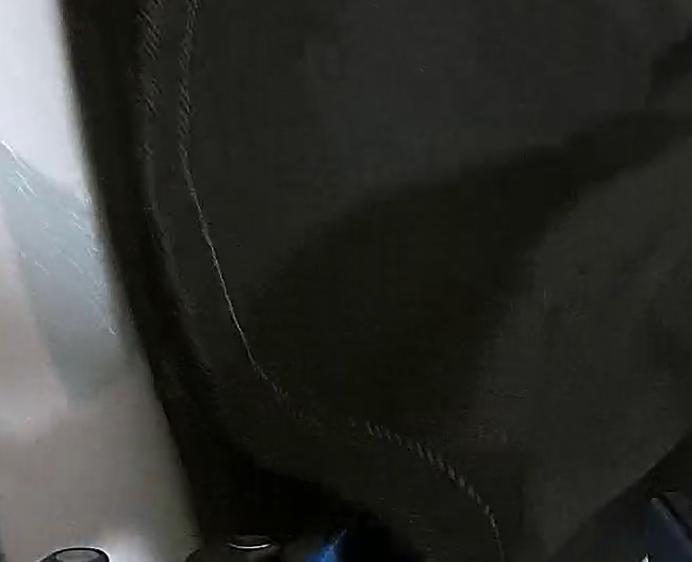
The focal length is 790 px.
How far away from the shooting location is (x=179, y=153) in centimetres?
15.8

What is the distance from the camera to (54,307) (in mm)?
141

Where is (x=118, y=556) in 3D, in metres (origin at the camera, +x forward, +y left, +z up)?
(0.140, 0.045, -0.051)

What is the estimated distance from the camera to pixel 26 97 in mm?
143

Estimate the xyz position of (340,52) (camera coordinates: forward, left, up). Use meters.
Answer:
(0.192, 0.003, 0.057)

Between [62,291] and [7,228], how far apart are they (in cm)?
1.6

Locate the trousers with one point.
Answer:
(511, 171)

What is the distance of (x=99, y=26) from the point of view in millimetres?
154

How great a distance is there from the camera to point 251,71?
6.83 inches

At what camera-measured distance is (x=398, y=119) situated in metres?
0.200

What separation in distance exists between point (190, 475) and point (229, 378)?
0.021 m

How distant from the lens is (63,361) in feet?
0.459

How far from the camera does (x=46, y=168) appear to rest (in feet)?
0.474
